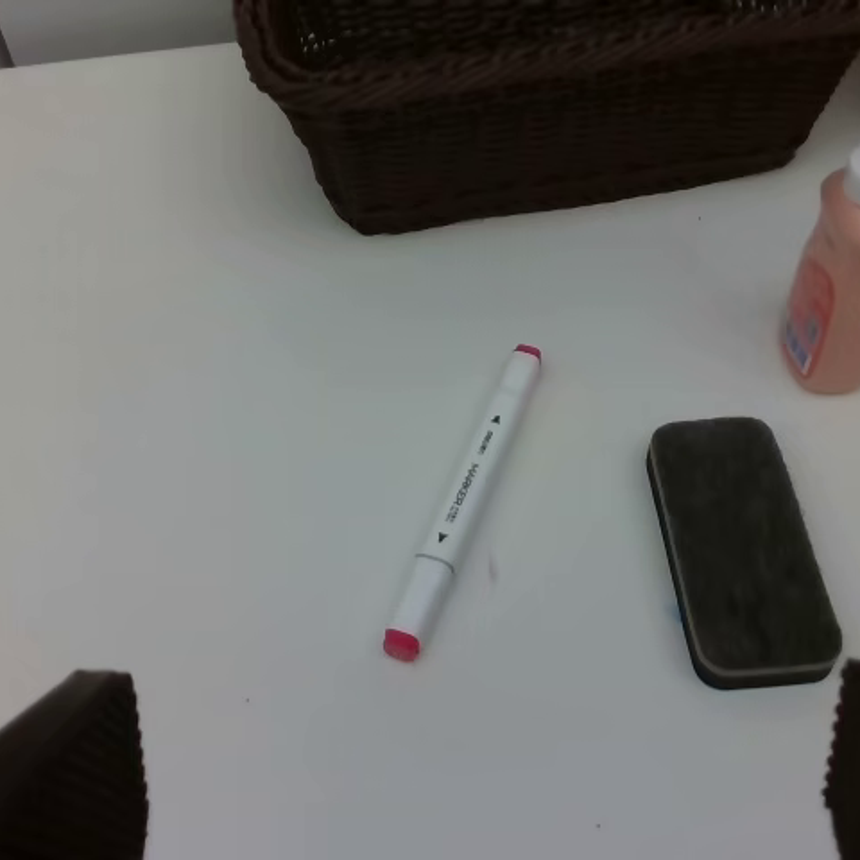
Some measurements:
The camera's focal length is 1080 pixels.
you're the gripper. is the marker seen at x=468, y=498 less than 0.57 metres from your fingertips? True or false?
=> true
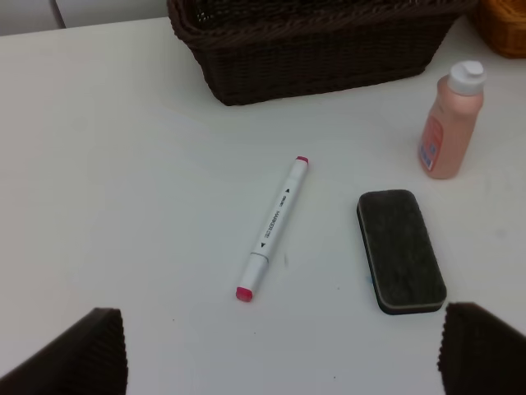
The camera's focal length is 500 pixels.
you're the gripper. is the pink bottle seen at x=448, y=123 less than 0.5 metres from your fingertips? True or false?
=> true
